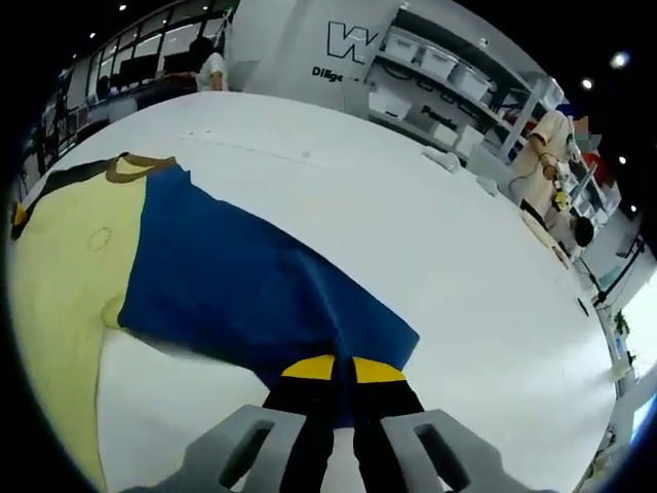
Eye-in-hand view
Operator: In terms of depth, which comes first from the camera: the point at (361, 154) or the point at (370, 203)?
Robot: point at (370, 203)
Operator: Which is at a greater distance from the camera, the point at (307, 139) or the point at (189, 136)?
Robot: point at (307, 139)
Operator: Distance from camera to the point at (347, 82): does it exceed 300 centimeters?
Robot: no
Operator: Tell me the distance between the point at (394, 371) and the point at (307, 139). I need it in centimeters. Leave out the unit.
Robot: 40.8
